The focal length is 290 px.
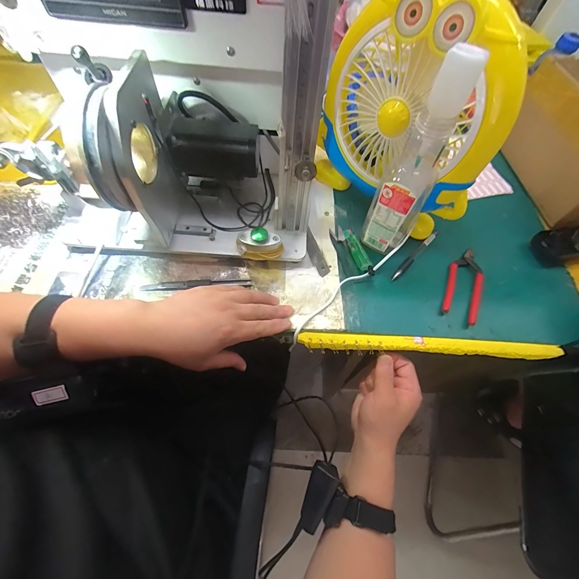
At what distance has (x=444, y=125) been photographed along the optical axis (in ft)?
0.960

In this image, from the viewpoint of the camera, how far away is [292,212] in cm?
40.2

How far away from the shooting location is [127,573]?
0.211 m

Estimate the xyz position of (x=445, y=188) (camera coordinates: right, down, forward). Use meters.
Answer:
(0.210, -0.136, 0.385)

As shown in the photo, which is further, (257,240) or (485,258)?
(485,258)

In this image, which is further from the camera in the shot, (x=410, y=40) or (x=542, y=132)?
(x=542, y=132)

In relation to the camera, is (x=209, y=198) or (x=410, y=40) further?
(x=209, y=198)

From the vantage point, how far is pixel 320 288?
15.71 inches

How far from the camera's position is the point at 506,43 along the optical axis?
276 mm

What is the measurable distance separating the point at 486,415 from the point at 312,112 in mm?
1135

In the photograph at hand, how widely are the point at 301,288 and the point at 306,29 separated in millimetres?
268

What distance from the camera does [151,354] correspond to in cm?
30.6

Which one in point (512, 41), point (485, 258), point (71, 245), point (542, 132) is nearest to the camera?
point (512, 41)

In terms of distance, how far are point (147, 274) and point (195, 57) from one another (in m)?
0.267

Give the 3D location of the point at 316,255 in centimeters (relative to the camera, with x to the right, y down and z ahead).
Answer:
(4.1, -5.1, 43.3)

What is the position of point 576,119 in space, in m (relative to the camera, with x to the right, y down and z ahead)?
(0.457, -0.271, 0.456)

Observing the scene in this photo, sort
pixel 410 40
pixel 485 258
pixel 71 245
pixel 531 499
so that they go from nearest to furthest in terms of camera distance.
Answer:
1. pixel 410 40
2. pixel 71 245
3. pixel 485 258
4. pixel 531 499

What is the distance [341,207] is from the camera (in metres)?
0.493

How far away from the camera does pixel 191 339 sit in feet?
1.003

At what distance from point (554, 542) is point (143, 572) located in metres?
0.699

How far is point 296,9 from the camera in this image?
0.706 feet

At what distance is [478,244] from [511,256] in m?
0.053

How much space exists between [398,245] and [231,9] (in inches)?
13.26
